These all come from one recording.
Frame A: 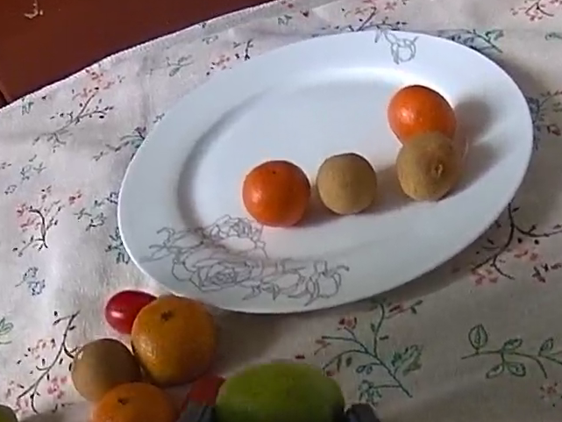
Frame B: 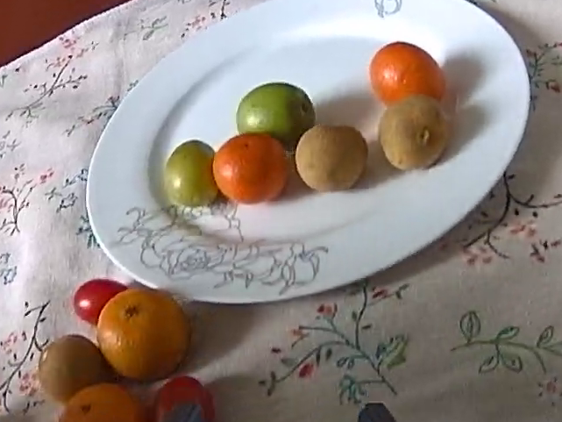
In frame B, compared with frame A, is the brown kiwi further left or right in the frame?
left
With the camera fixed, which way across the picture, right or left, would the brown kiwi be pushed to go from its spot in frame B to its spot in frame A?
right
